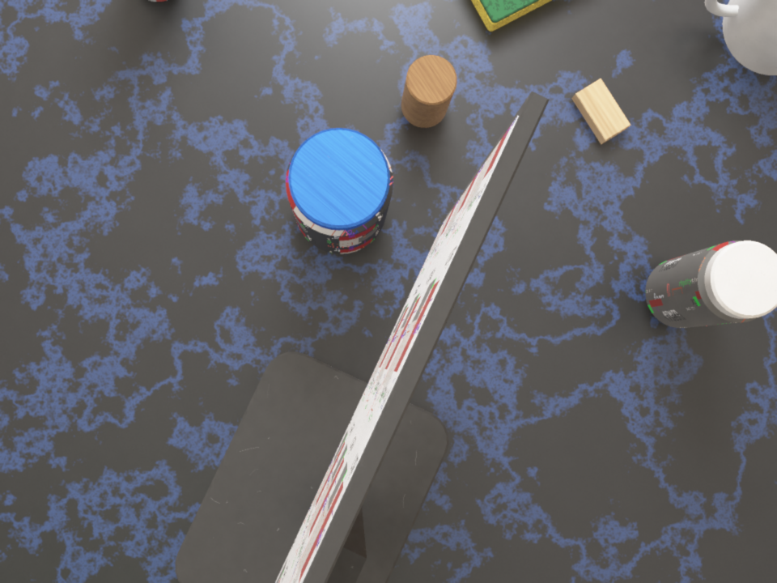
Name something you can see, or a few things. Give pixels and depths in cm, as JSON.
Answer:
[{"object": "block", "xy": [600, 111], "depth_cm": 78.8}]

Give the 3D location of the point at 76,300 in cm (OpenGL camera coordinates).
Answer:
(-26.8, -0.7, -77.1)

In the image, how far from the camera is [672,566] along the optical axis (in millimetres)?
777

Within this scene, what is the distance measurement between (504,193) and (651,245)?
0.48 metres

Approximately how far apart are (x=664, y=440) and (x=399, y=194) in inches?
12.46

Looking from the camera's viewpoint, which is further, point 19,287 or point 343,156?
point 19,287

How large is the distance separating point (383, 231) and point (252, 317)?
5.32 inches

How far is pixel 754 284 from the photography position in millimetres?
651

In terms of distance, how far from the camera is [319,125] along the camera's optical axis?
2.597ft

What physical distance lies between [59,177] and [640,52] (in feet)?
1.73

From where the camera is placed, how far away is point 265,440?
0.76m

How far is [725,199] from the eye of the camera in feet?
2.63

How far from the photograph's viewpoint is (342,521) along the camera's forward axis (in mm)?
346

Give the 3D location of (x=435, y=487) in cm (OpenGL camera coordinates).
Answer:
(4.1, -16.8, -77.2)

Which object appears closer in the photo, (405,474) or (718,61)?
(405,474)

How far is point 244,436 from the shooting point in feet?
2.49

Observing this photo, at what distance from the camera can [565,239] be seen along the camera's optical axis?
0.79m

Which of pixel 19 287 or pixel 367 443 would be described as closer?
pixel 367 443
